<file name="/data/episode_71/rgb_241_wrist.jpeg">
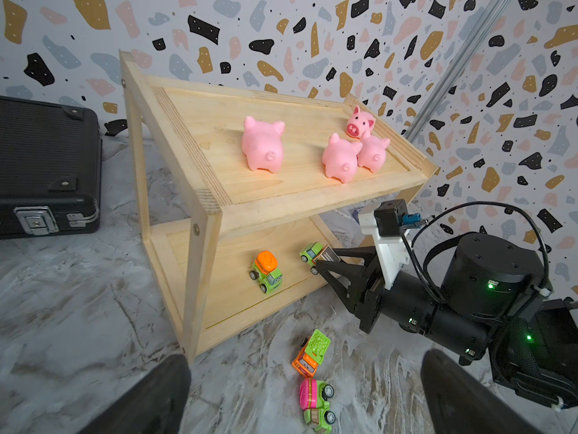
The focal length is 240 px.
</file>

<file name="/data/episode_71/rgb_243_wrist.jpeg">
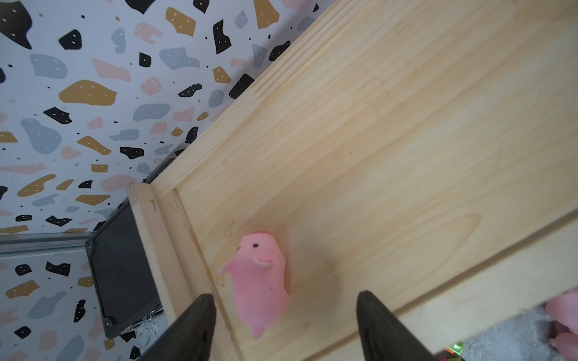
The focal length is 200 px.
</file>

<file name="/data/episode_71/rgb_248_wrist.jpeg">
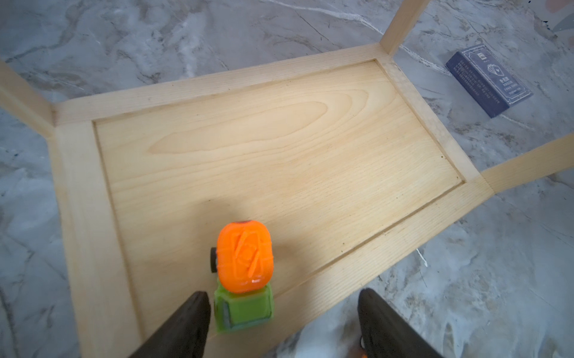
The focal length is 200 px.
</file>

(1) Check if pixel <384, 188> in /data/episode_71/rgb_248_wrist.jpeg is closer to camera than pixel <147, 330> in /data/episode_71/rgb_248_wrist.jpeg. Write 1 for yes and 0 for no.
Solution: 0
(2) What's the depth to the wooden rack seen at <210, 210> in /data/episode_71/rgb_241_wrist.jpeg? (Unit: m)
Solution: 0.13m.
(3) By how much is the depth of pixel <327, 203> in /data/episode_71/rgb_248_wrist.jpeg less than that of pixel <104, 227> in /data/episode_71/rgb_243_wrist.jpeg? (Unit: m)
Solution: 0.28m.
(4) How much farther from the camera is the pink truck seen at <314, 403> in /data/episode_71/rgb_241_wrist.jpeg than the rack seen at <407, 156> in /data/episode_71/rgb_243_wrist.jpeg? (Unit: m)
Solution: 0.15m.
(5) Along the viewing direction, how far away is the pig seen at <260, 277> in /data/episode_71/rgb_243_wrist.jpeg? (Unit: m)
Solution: 0.11m.
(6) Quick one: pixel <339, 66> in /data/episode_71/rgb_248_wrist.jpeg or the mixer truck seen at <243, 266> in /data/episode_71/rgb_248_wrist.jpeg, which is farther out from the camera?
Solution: Pixel <339, 66> in /data/episode_71/rgb_248_wrist.jpeg.
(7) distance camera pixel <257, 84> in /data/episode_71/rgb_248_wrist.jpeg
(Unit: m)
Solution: 0.18m.
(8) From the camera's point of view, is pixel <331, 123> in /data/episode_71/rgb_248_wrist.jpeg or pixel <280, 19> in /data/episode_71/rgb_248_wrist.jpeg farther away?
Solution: Pixel <280, 19> in /data/episode_71/rgb_248_wrist.jpeg.
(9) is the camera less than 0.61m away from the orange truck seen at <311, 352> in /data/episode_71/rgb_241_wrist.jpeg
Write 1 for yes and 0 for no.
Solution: 1
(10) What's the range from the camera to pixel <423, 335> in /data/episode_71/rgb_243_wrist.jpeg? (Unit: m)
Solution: 0.10m.
